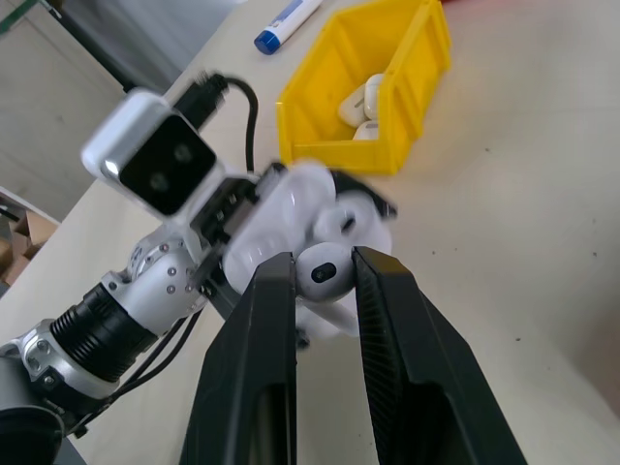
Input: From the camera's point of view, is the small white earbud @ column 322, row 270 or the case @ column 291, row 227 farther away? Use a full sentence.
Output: Seen from the camera, of the case @ column 291, row 227 and the small white earbud @ column 322, row 270 the further one is the case.
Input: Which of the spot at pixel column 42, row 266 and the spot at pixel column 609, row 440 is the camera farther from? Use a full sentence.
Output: For the spot at pixel column 42, row 266 versus the spot at pixel column 609, row 440, the deeper object is the spot at pixel column 42, row 266.
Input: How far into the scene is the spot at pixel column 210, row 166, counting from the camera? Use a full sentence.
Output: The spot at pixel column 210, row 166 lies at roughly 19.3 centimeters from the camera.
